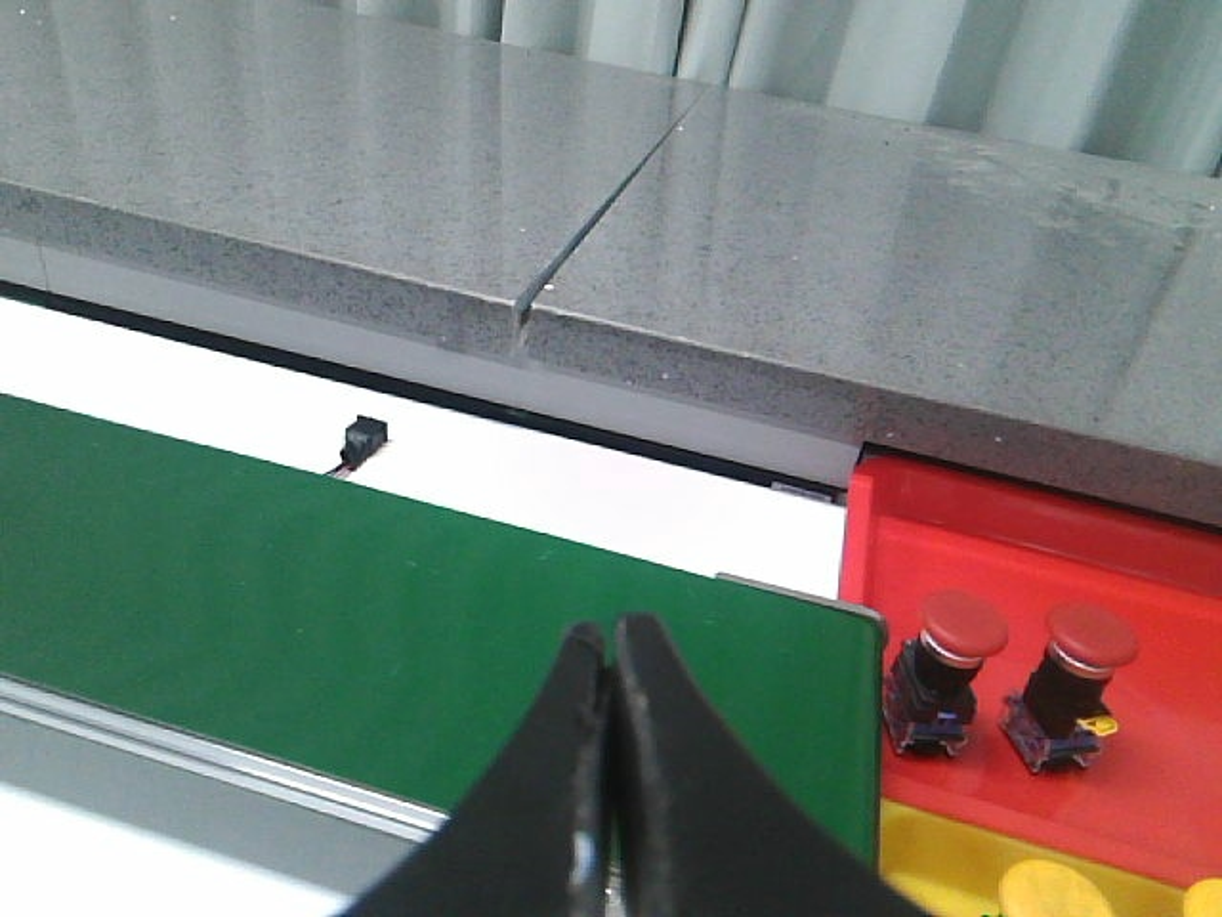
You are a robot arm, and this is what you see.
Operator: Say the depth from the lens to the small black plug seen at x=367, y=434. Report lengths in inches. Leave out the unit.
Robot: 23.4
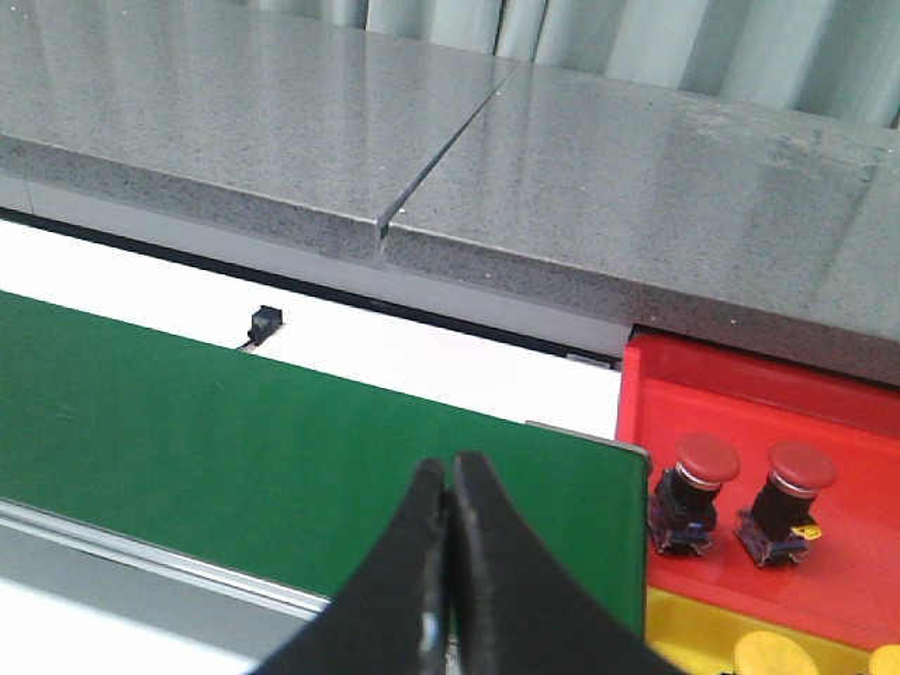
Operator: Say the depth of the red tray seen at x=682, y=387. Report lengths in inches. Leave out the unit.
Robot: 23.2
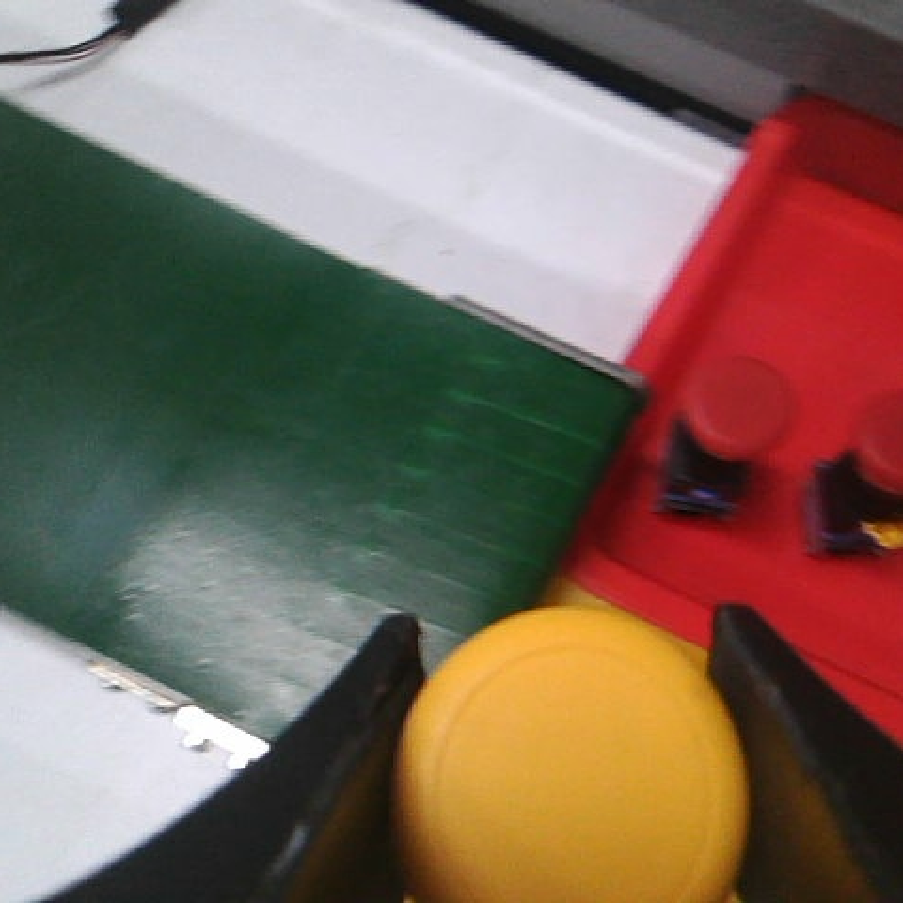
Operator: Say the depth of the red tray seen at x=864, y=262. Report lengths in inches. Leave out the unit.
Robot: 16.9
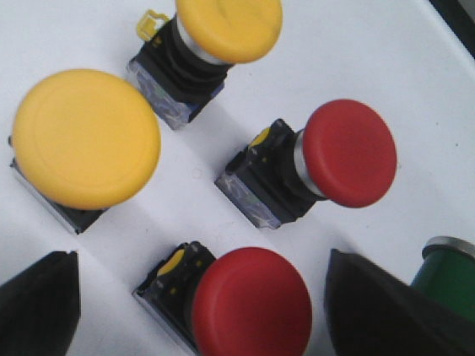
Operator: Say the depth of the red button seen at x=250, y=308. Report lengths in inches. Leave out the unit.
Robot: 4.7
